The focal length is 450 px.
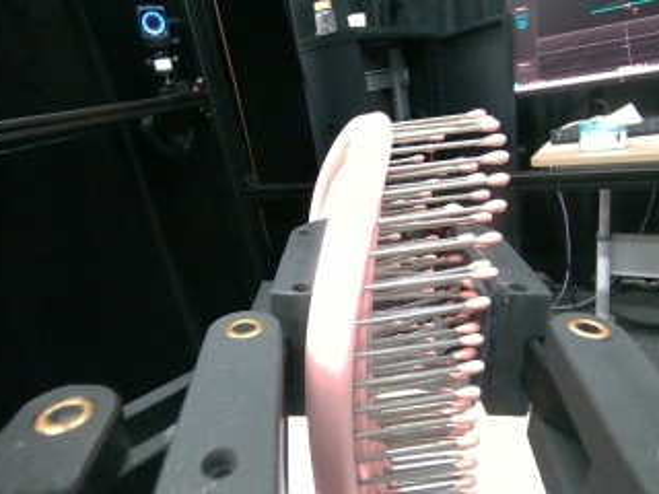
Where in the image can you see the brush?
(404, 309)

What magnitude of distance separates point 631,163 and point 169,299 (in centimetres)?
129.2

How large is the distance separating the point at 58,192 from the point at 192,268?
46.5 centimetres

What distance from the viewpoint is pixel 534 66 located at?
1308 mm

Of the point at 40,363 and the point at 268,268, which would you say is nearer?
the point at 40,363

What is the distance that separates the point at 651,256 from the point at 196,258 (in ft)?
4.876

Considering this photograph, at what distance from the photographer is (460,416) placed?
0.084m

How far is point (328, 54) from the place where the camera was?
4.560 ft

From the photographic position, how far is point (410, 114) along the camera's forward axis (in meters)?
1.979

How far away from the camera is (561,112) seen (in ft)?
5.479

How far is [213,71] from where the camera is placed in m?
1.318

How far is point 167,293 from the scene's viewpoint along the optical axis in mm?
1417

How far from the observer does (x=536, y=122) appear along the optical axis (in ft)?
5.679

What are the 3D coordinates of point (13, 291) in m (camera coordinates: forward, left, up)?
(1.062, 0.723, -0.101)

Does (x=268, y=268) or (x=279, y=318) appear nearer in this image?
(x=279, y=318)

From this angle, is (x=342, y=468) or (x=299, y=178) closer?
(x=342, y=468)

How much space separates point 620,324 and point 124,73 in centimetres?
184.9

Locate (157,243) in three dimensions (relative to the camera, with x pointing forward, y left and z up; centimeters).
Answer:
(137.3, 51.4, 0.9)
